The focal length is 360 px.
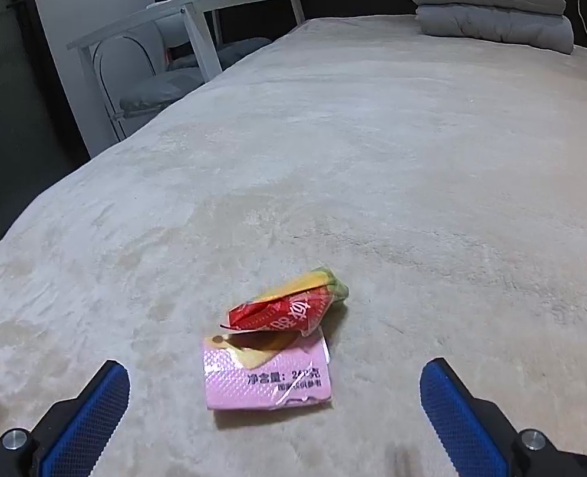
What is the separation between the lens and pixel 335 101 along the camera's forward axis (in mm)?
484

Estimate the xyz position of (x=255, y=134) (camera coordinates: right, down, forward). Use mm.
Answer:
(-44, -125, 420)

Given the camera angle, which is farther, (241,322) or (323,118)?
(323,118)

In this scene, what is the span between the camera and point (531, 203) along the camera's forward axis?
0.828ft

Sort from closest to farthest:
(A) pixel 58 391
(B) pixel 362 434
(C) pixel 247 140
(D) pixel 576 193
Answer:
(B) pixel 362 434, (A) pixel 58 391, (D) pixel 576 193, (C) pixel 247 140

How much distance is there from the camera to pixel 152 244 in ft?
0.902

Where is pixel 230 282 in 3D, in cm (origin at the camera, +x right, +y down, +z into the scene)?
(-4.2, 2.9, 23.6)

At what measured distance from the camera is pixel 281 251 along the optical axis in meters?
0.250

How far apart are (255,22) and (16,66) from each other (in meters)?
1.204

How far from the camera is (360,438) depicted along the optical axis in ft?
0.492

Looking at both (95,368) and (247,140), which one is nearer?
(95,368)

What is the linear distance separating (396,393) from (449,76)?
589 millimetres

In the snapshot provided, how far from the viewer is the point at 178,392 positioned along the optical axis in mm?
180

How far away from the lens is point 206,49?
0.918m

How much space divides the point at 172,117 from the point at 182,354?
46.8 centimetres

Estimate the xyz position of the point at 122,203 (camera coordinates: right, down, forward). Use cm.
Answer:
(-16.7, -3.6, 32.7)

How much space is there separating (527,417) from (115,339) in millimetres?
250

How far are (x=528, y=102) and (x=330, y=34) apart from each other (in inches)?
34.84

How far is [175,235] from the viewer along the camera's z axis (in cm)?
27.8

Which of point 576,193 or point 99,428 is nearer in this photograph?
point 99,428

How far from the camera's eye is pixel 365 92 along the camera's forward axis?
51.0cm

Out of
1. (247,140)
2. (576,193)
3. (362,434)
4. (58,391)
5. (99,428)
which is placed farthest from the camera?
(247,140)

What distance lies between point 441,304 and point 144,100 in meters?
1.311
